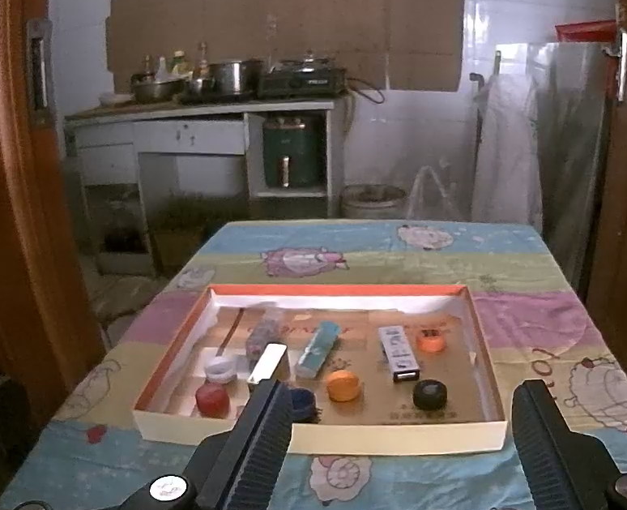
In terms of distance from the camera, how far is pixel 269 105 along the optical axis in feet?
5.933

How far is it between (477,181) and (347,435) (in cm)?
148.7

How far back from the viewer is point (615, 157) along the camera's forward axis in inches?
42.72

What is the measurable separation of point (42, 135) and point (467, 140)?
6.927 feet

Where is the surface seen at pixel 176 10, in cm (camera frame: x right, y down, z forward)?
(-73.6, -120.8, 225.2)

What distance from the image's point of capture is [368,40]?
215.7 cm

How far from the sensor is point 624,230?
1.016 meters

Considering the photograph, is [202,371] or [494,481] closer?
[494,481]

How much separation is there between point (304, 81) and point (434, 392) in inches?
62.60

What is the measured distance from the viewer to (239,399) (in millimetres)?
442

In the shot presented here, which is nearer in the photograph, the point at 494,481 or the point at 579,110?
the point at 494,481

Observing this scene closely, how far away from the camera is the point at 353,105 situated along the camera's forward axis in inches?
89.49

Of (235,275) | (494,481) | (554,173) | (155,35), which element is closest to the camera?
(494,481)

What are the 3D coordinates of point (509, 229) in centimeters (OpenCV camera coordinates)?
(32.9, -4.5, 79.7)

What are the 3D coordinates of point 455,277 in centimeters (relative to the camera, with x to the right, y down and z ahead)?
(18.6, 3.0, 64.0)

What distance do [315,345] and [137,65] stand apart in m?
2.369

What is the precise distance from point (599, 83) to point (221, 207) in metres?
1.638

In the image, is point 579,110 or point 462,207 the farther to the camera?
point 462,207

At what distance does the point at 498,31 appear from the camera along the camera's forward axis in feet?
6.682

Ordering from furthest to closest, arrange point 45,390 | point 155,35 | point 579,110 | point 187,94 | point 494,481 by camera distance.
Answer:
point 155,35 → point 187,94 → point 579,110 → point 45,390 → point 494,481

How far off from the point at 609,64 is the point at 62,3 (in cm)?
272.4

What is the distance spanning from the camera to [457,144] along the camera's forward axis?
225.2 centimetres

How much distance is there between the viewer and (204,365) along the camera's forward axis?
0.475m
